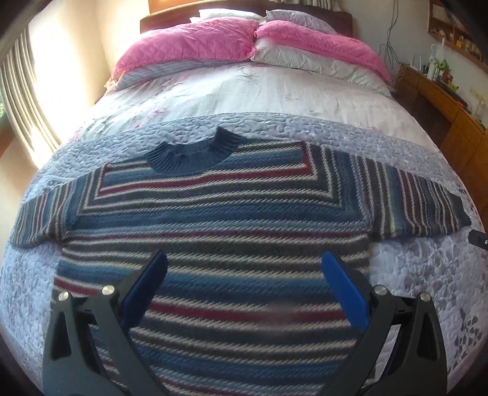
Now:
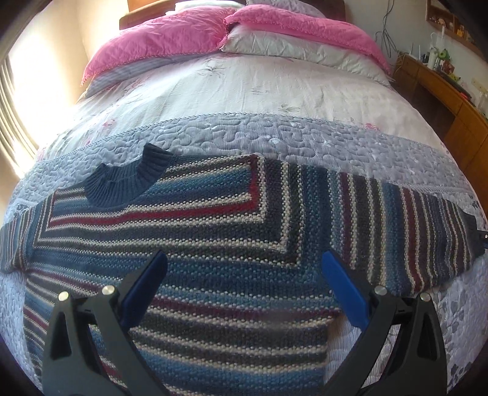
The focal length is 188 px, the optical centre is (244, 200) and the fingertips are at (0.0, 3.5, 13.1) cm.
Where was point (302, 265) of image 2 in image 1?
[343, 206]
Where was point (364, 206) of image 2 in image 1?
[374, 177]
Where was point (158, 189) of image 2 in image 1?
[234, 159]
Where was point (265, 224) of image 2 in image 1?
[317, 181]
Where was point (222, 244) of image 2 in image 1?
[288, 192]
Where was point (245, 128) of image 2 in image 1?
[291, 124]
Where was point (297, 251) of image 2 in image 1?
[338, 198]
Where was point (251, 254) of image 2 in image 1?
[311, 198]
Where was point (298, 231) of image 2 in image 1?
[337, 187]
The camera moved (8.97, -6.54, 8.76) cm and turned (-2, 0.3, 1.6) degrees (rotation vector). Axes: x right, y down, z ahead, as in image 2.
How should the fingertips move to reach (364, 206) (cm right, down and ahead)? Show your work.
Same point in image 1: (374, 177)
Lens distortion: too large to triangulate
Depth by eye ~ 19.4 cm
Right of the camera ~ 14.4 cm
Down from the camera ~ 0.7 cm
From the fingertips = (right, down, depth) - fingertips = (14.4, 0.7, 19.4) - (0.0, 3.5, 13.1) = (14.4, -2.8, 6.3) cm
Between the fingers? no
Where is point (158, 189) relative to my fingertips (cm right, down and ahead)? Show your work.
Same point in image 1: (234, 159)
Lens distortion: too large to triangulate
Depth by eye ~ 22.2 cm
Right of the camera ~ -11.1 cm
Down from the camera ~ -1.4 cm
From the fingertips = (right, down, depth) - fingertips = (-11.1, -1.4, 22.2) - (0.0, 3.5, 13.1) = (-11.1, -4.9, 9.1) cm
Between the fingers? no
